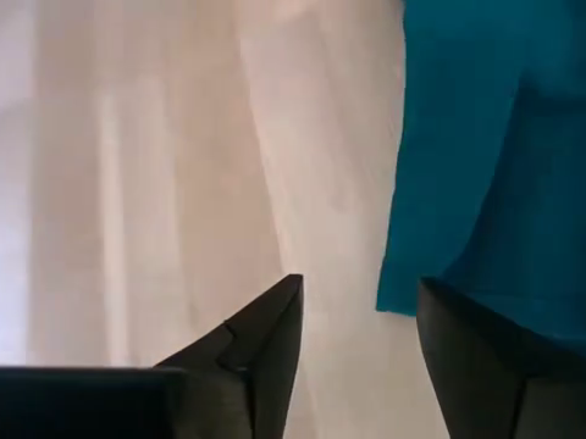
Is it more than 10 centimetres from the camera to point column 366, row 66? yes
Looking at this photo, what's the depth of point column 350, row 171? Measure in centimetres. Estimated at 18.5 centimetres.
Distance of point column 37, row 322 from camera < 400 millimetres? yes
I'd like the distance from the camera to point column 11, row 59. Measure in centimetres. It's about 28.6 centimetres away.
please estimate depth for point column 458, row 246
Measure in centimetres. It's about 15.6 centimetres away.
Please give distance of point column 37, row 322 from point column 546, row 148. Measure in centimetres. That's roughly 25.8 centimetres.
